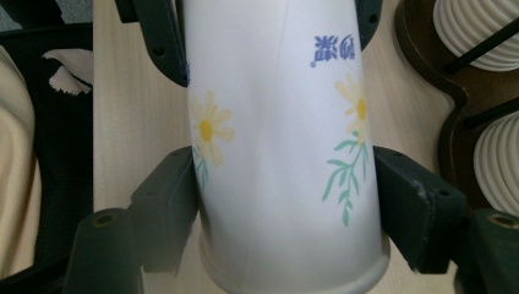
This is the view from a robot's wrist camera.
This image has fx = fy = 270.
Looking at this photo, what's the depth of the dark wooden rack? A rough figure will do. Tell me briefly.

About 17 cm from the camera.

